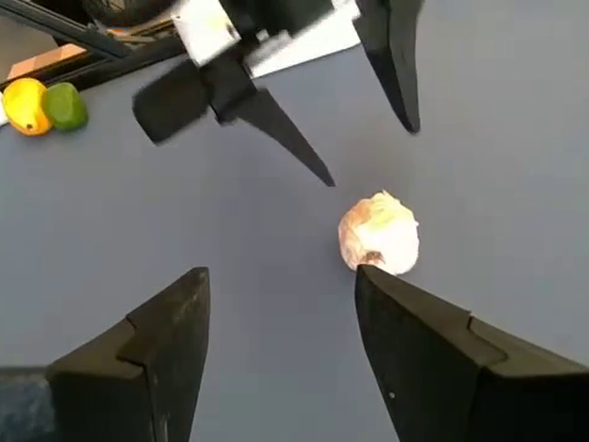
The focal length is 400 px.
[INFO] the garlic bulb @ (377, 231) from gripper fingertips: 12 centimetres.
